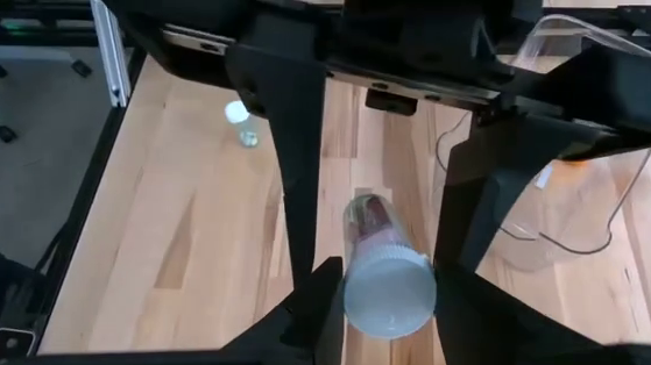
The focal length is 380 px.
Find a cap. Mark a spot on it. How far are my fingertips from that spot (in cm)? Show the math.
Where the fingertips would meet: pixel (393, 271), depth ~ 10.9 cm
Cap: pixel (389, 281), depth ~ 9.9 cm
Ahead = object depth - fingertip depth = 9.9 - 10.9 = -1.0 cm
Right of the fingertips ~ -0.2 cm
Down from the fingertips ~ 0.1 cm
Straight-line distance = sqrt(ahead**2 + right**2 + down**2) = sqrt((-1.0)**2 + (-0.2)**2 + 0.1**2) = 1.0 cm
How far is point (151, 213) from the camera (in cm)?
43.8
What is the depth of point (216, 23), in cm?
11.4
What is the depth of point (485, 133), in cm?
15.2
